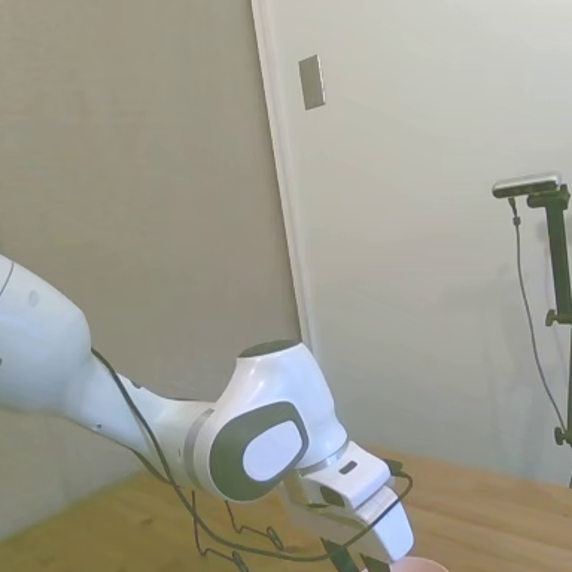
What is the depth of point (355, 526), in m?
0.64
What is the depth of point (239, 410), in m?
0.56
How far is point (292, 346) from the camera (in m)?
0.60
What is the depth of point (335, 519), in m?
0.66
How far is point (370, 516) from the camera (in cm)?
59.8
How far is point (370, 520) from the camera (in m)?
0.60
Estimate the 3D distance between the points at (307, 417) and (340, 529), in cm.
15.0
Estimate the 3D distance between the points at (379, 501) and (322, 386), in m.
0.13
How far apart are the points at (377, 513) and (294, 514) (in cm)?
17.3
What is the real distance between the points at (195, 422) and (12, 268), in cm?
21.7
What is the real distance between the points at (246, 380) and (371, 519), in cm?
19.0
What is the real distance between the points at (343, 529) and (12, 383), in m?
0.38
